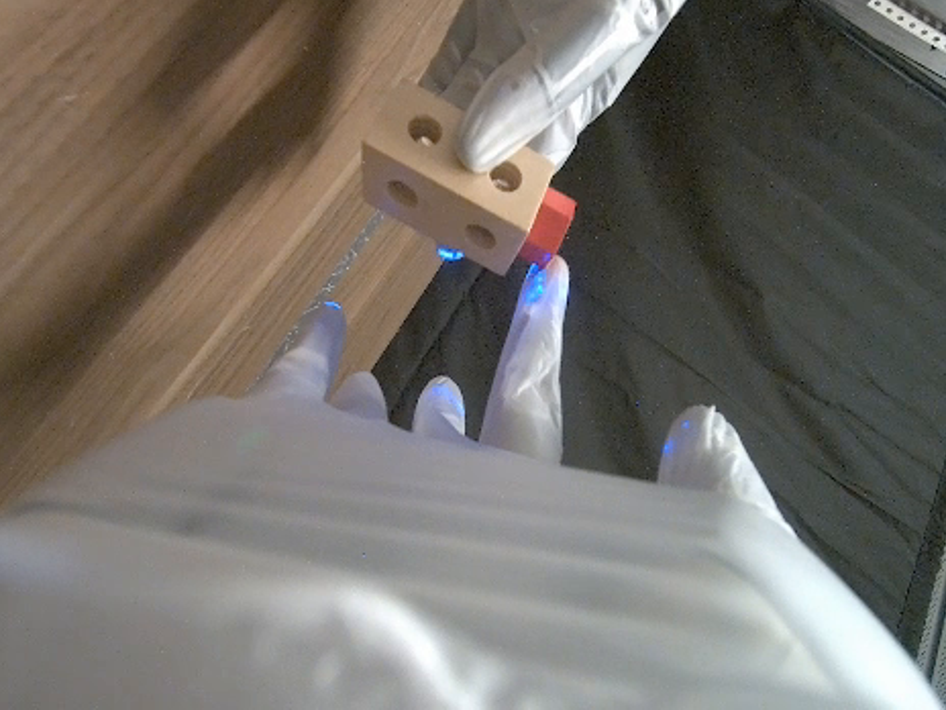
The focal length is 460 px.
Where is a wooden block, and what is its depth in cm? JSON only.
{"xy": [447, 178], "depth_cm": 14.8}
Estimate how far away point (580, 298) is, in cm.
68.2
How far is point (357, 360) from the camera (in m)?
0.538
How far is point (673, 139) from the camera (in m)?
0.767
